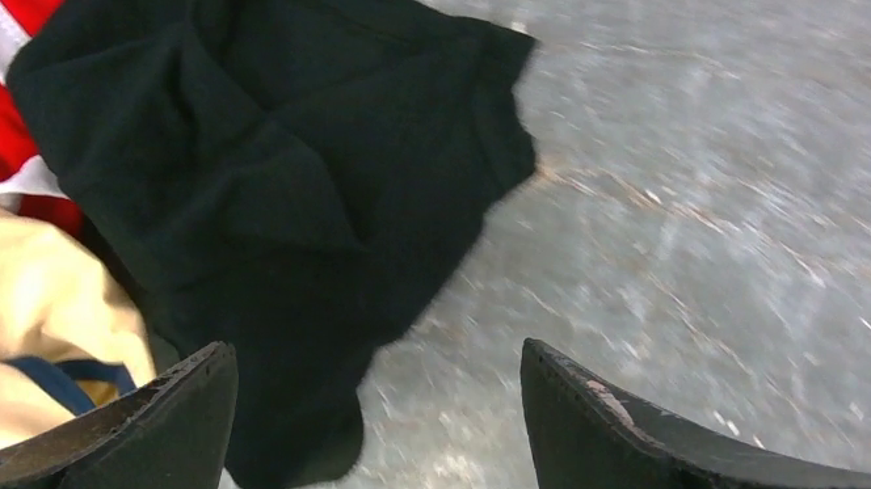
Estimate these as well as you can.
Measure how far the fabric at (269, 112) is from the gripper's fingertips. 10.3 centimetres
Question for the scene: gripper goes 6.3 centimetres ahead in its facing direction — is the tan cloth at (29, 296) still beyond it? (Y/N) N
Which way, and how far, should the hand shift sideways to be centered on the tan cloth at (29, 296)? Left 11.3 centimetres
